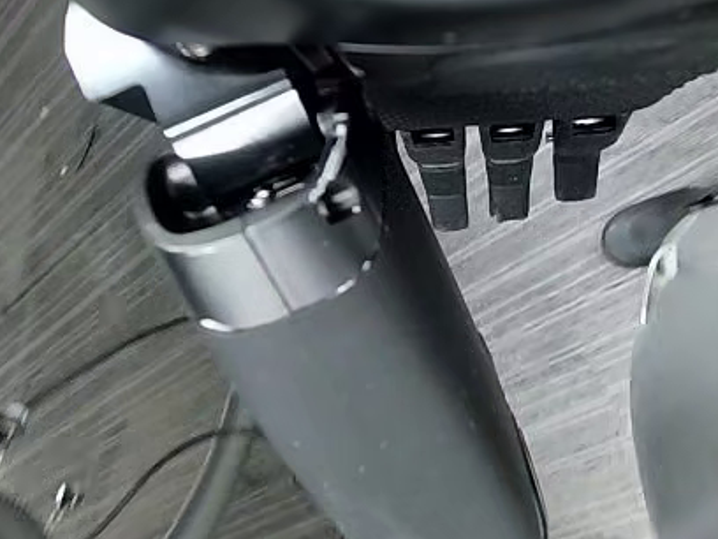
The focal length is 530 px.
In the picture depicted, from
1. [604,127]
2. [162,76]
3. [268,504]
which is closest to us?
[162,76]

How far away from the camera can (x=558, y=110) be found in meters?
0.076

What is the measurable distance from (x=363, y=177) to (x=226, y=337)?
27 mm

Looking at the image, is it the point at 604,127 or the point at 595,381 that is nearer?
the point at 604,127

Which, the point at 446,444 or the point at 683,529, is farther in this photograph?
the point at 683,529

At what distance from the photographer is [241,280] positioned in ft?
0.216

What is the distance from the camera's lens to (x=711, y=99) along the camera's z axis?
1.510ft

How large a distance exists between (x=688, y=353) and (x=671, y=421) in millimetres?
30

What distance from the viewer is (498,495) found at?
8.6 cm

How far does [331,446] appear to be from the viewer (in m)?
0.077

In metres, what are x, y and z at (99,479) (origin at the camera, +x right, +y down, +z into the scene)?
(-0.434, 0.357, 0.988)

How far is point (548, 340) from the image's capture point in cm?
57.2

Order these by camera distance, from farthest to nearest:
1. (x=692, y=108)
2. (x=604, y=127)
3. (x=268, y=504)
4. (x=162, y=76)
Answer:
1. (x=268, y=504)
2. (x=692, y=108)
3. (x=604, y=127)
4. (x=162, y=76)

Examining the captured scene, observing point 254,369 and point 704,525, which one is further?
point 704,525

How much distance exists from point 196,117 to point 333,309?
0.028 metres

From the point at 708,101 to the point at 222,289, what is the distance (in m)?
0.550

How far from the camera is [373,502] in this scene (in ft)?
0.268

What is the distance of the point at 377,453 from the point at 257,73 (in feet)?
0.174

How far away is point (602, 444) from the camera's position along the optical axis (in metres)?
0.558

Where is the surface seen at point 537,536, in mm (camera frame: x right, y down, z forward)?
(33, 49, 95)

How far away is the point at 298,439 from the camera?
0.078 metres

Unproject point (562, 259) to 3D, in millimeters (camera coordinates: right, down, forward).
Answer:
(220, -10, 550)

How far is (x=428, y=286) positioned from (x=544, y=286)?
1.728ft
